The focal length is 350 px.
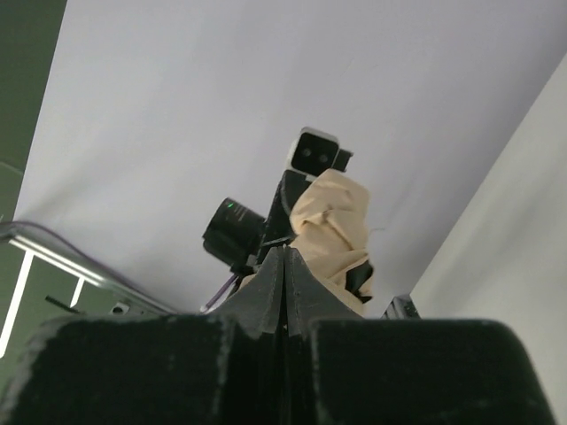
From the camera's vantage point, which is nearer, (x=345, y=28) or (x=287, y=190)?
(x=287, y=190)

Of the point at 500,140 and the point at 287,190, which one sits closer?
the point at 287,190

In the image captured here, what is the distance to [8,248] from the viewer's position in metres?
0.85

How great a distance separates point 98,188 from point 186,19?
1.406 ft

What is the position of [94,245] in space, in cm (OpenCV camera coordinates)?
(-47.6, 8.9, 84.7)

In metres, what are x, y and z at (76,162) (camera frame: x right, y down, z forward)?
(-0.489, -0.111, 0.796)

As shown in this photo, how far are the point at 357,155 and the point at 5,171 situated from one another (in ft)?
2.72

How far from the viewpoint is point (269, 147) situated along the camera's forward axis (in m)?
0.74

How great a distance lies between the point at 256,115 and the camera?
730mm

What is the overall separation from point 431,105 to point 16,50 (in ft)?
2.94

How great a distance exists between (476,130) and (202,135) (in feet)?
1.89

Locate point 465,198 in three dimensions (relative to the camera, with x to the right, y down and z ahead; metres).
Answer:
(0.386, -0.024, 0.730)

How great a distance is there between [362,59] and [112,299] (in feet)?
2.65

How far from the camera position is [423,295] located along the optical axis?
0.69 m

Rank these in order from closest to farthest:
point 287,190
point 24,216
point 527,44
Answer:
point 287,190, point 527,44, point 24,216

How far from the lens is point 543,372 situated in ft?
1.16

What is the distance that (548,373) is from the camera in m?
0.35

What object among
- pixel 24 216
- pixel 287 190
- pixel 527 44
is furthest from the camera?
pixel 24 216

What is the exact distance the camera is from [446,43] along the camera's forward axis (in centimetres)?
67.2

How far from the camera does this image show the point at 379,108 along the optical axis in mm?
711

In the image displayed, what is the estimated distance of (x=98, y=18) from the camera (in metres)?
0.71

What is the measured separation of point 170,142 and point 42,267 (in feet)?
1.56
